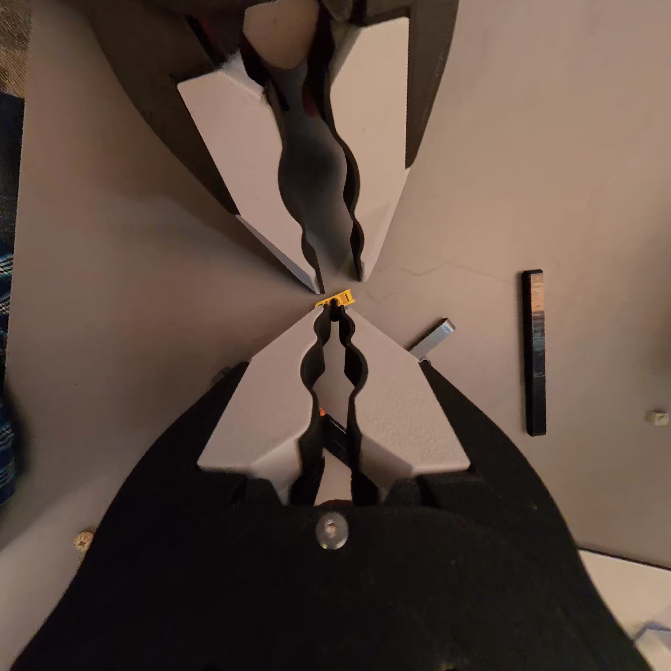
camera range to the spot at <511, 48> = 150 mm
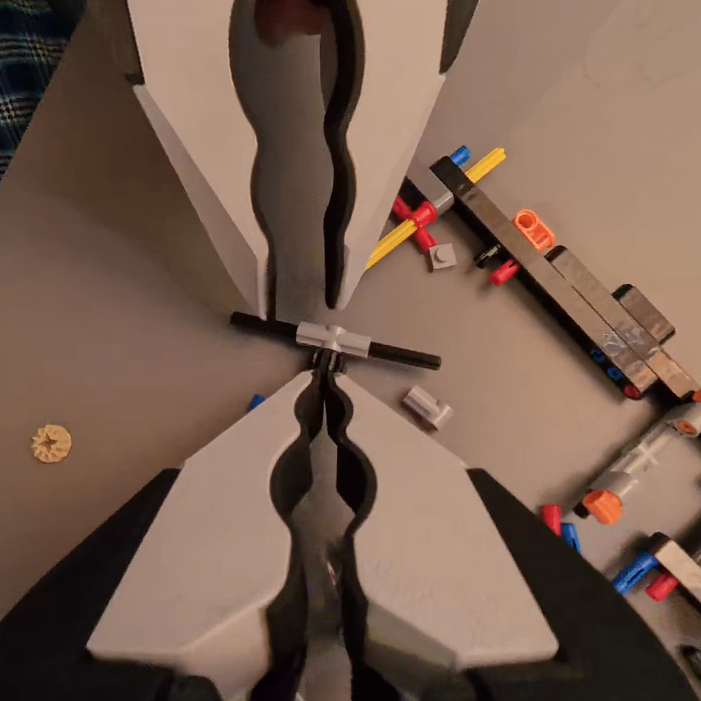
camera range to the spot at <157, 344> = 171 mm
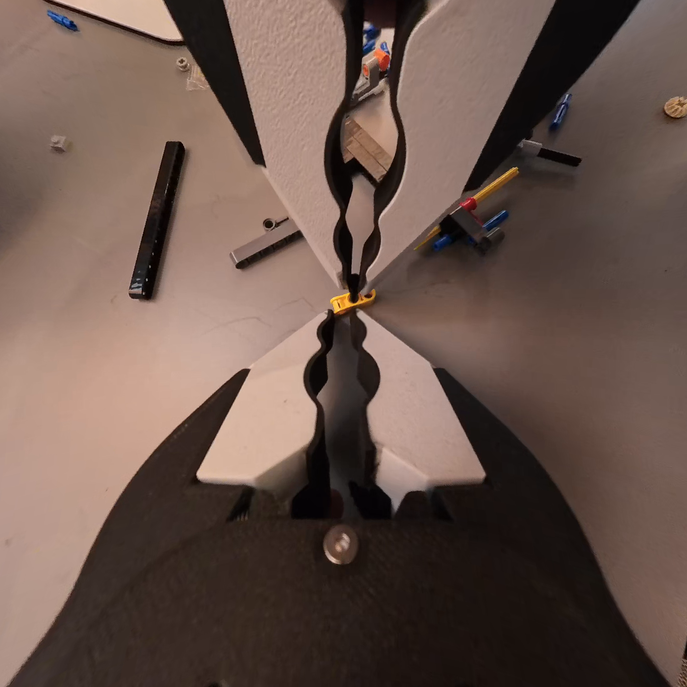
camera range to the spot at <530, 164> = 168 mm
